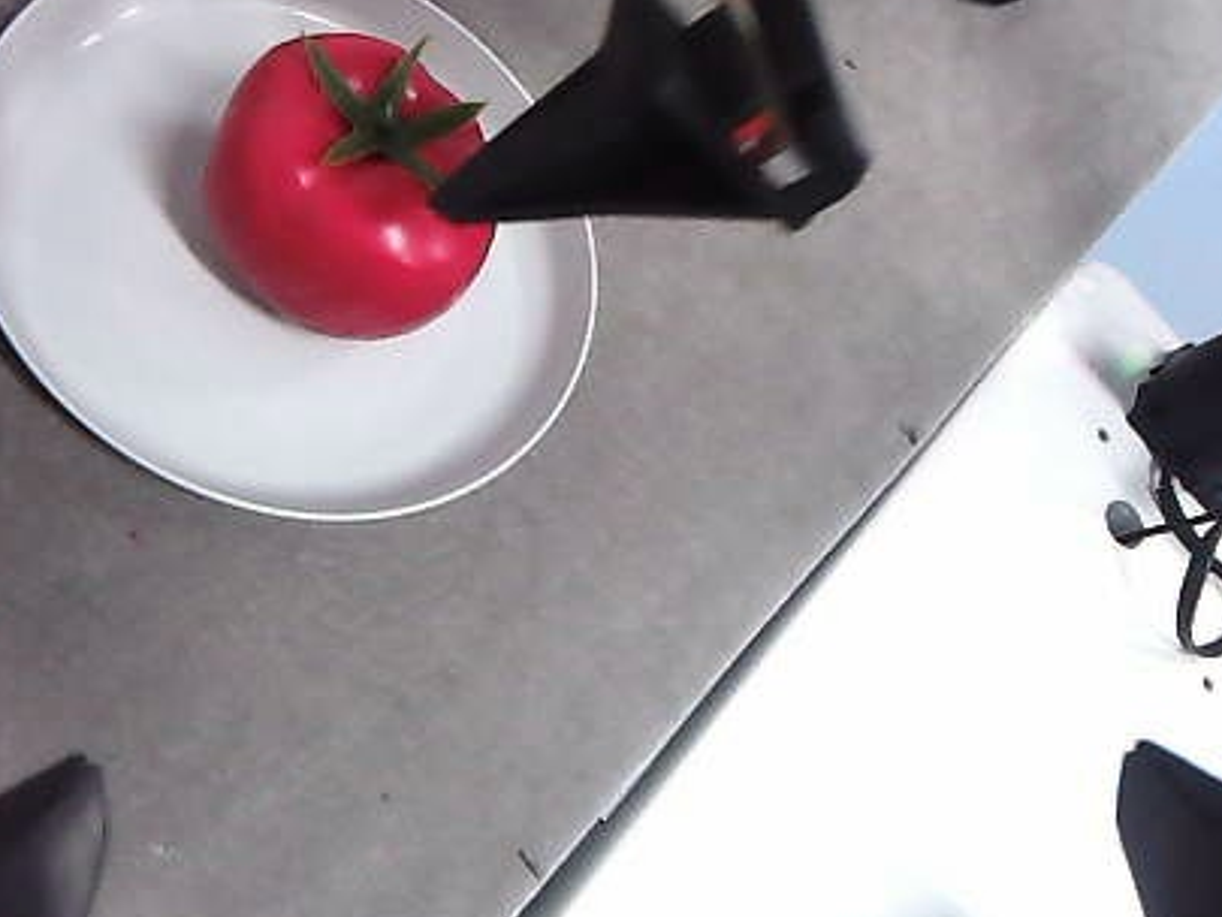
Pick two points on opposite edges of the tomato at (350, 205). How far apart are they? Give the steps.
True size: about 8.3 cm
Opposite edges: (350, 34), (350, 336)
Size in the image = 336 - 34 = 302 px
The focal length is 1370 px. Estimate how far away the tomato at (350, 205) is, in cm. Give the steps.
Depth = focal length * true size / size in the image = 1370 * 8.3 / 302 = 37.7 cm
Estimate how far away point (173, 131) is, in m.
0.407
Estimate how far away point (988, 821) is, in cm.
47.1
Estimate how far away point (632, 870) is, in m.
0.404
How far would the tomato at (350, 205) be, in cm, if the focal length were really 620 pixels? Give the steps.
Depth = focal length * true size / size in the image = 620 * 8.3 / 302 = 17.0 cm
